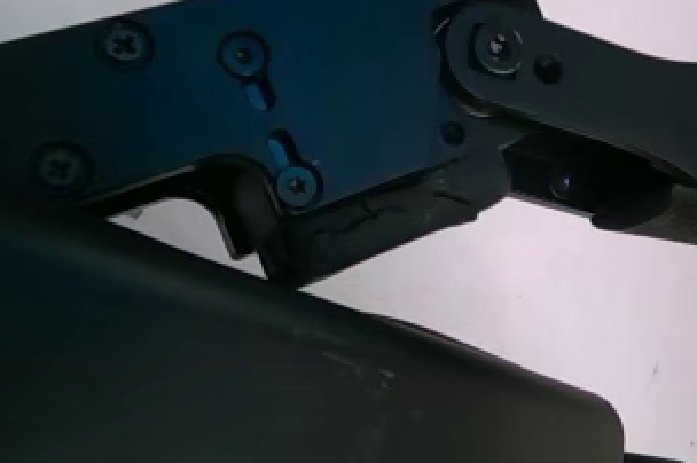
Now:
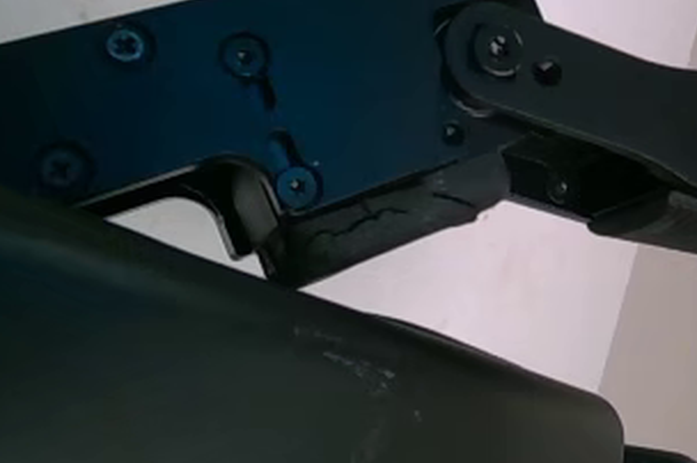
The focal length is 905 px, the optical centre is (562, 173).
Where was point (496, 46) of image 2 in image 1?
on the gripper
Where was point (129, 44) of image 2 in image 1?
on the gripper
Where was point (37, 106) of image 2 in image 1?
on the gripper
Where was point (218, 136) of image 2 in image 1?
on the gripper
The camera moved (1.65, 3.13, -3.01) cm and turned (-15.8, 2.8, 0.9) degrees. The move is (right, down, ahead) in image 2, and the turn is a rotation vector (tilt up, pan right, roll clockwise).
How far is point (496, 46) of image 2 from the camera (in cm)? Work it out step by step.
Same point in image 1: it moves with the camera, so can't triangulate
Depth ~ 8.7 cm
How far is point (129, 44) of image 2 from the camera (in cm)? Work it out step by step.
Same point in image 1: it moves with the camera, so can't triangulate
Depth ~ 7.2 cm
